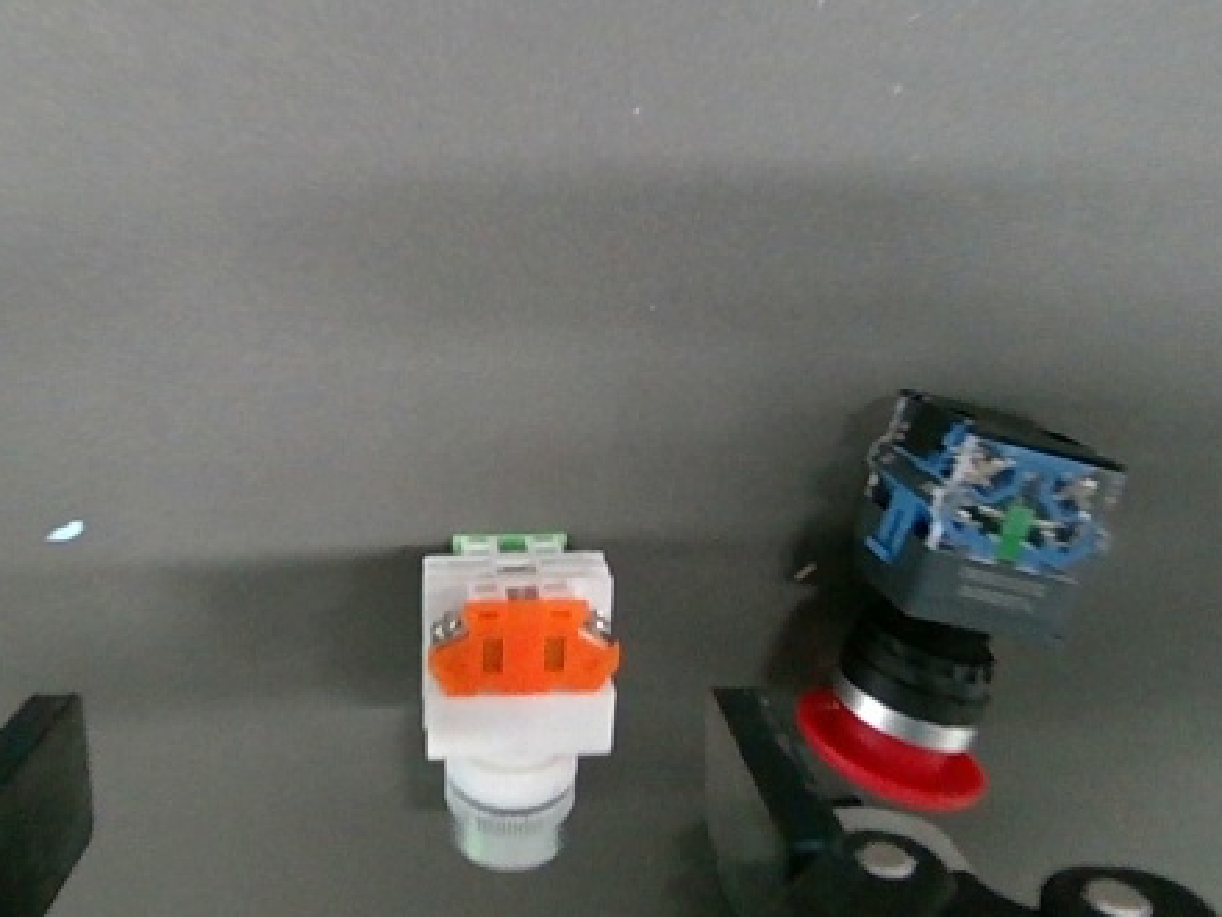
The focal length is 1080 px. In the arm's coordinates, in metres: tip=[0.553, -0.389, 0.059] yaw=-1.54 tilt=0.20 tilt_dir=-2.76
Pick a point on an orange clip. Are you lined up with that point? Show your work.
Orange clip: pixel (523, 648)
Where the gripper would land: (398, 571)
Error right in the image ≈ 0.023 m
Error up in the image ≈ -0.003 m
Image right, in the arm's axes = (cos(yaw), sin(yaw)) = (cos(-1.54), sin(-1.54)) = (0.031, -1.000)
Image up, in the arm's axes = (-sin(yaw), cos(yaw)) = (1.000, 0.031)
Move = error right × image right + error up × image up = 0.023 × (0.031, -1.000) + (-0.003) × (1.000, 0.031) = (-0.002, -0.023) m
Target = tip + move = (0.553, -0.389) + (-0.002, -0.023) = (0.551, -0.412) m
Length of the move = √((-0.002)² + (-0.023)²) = 0.023 m
Lined up (within 0.02 m)? 0.023 ≥ 0.02, so no
